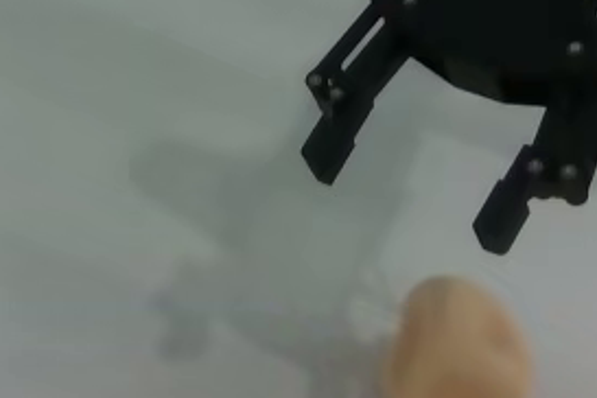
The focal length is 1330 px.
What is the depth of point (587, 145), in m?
0.440
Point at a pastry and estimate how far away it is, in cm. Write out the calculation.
Pixel: (458, 355)
Endpoints: (391, 337), (529, 387)
Size in the image = √((529 − 391)² + (387 − 337)²) = 147 px
Real size ≈ 5.3 cm
Distance = focal length × real size / size in the image = 1330 × 5.3 / 147 = 48.0 cm
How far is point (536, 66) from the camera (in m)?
0.439
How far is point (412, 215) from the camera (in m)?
0.633
